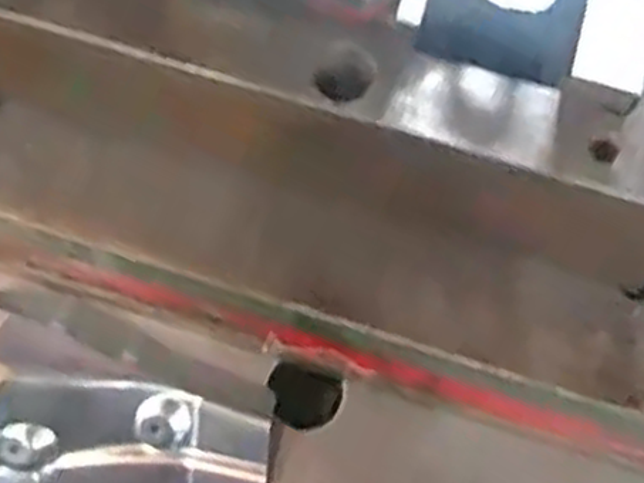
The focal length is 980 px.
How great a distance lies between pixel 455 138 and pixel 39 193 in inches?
8.89

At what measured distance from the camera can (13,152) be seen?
53.0 centimetres

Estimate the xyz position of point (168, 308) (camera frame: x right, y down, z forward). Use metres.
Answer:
(-0.098, 0.043, 0.617)

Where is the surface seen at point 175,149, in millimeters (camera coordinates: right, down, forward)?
(-78, -49, 522)

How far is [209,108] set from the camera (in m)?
0.51

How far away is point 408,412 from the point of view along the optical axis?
2.109 feet

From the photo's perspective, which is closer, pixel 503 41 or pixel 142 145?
pixel 503 41

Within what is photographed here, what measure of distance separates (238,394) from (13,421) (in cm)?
14.3

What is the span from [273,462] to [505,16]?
314 millimetres

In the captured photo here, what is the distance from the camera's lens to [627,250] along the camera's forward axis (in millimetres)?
522

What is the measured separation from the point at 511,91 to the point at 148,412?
11.93 inches

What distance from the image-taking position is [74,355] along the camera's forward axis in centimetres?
61.1

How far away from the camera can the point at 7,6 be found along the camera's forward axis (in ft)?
1.51

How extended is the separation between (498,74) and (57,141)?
226 mm

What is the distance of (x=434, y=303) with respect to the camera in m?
0.54

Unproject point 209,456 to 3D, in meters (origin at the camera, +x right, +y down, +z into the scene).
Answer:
(-0.072, 0.138, 0.619)

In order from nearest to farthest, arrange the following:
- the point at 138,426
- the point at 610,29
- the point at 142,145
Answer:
the point at 610,29 < the point at 142,145 < the point at 138,426

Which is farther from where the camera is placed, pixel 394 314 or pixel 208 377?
pixel 208 377

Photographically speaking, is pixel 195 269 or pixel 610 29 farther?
pixel 195 269

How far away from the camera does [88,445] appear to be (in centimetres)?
61.0

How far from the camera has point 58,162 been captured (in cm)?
51.9

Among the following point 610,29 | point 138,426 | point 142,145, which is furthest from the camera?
point 138,426

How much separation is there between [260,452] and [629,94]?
31.0 centimetres
